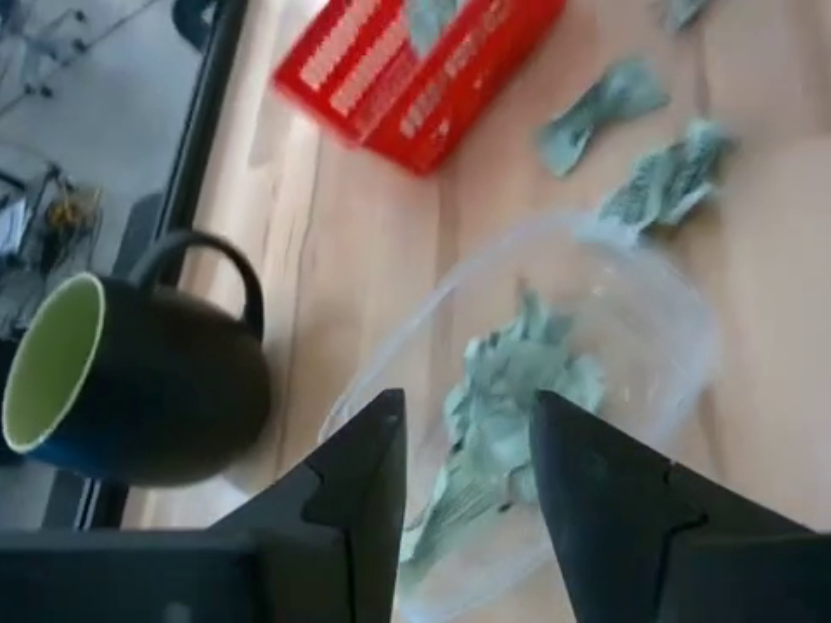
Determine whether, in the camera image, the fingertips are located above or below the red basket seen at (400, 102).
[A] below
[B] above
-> A
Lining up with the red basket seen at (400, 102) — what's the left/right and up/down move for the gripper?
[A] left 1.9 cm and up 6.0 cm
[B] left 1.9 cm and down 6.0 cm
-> A
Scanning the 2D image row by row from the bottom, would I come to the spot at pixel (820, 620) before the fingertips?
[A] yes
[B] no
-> A
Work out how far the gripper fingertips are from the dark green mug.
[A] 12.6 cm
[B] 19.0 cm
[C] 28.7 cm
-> B
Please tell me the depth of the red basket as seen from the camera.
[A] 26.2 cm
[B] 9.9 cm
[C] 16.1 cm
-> A
